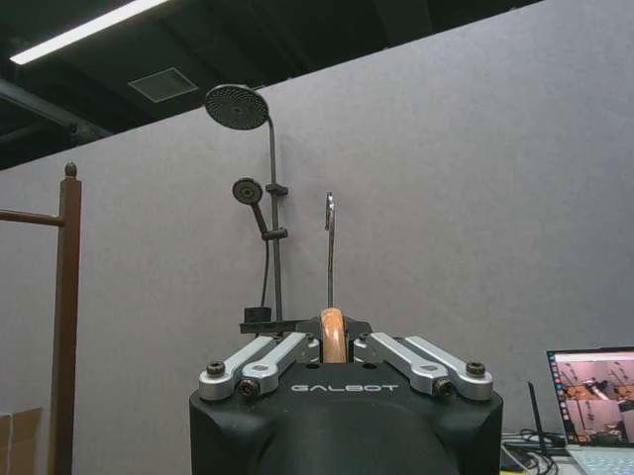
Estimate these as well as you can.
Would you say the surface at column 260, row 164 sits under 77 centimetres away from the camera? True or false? false
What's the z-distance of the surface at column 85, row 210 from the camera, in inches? 83.5 inches
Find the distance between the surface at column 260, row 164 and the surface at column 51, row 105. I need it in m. 3.664 metres
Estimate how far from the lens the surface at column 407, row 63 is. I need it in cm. 153.0 centimetres
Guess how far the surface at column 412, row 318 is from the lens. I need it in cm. 137.3 centimetres
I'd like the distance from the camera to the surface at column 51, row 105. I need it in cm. 409.5 centimetres
